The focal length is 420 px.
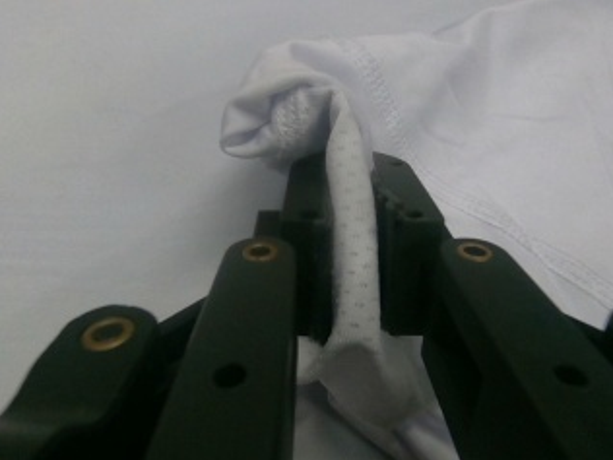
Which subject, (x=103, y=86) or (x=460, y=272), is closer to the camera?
(x=460, y=272)

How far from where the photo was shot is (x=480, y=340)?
0.06 meters

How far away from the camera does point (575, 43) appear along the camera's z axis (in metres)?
0.15

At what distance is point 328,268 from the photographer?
8.7cm

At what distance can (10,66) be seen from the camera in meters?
0.12

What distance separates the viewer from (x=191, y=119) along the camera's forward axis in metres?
0.12

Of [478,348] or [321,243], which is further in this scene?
[321,243]

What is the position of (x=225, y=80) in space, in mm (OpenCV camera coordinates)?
(-24, -45, 127)

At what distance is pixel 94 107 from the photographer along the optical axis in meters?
0.12

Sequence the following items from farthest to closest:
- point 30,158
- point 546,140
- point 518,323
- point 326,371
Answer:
1. point 546,140
2. point 30,158
3. point 326,371
4. point 518,323

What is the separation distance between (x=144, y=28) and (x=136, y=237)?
0.07 metres

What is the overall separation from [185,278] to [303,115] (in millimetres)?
47

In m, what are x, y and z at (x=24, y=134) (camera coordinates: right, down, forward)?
(-0.073, -0.025, 0.110)

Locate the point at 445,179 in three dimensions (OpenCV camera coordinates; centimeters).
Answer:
(3.9, -1.4, 11.8)

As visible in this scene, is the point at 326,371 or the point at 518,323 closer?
the point at 518,323

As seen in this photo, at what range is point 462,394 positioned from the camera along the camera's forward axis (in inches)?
2.74

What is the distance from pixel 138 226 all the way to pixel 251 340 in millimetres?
58

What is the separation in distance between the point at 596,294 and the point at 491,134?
55 millimetres

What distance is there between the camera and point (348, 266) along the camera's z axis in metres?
0.08

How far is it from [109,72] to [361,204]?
0.285ft

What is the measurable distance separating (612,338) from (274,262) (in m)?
0.06

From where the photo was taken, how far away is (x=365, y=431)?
0.276 feet

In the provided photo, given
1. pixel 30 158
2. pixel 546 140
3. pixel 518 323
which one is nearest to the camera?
pixel 518 323
